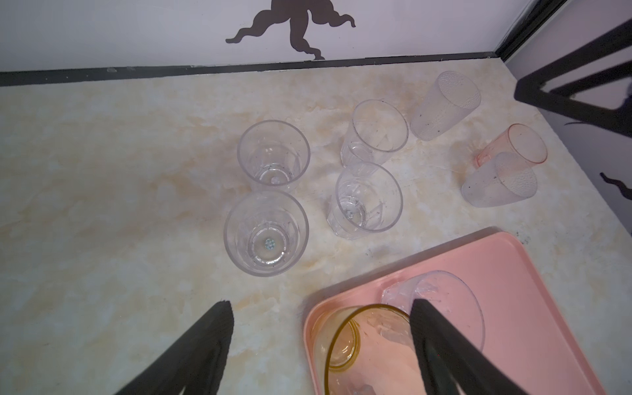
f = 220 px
Input: What two moves in the plane perpendicular to the gripper's axis would put the TCP in line with the pink tray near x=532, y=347?
a) left: 307 millimeters / down: 246 millimeters b) left: 307 millimeters / up: 246 millimeters c) right: 307 millimeters / up: 246 millimeters d) right: 307 millimeters / down: 246 millimeters
Output: d
Input: If the end effector travels 60 millimeters straight along where it's pointed, does it stop short of the pink tray?
a) No b) Yes
Output: b
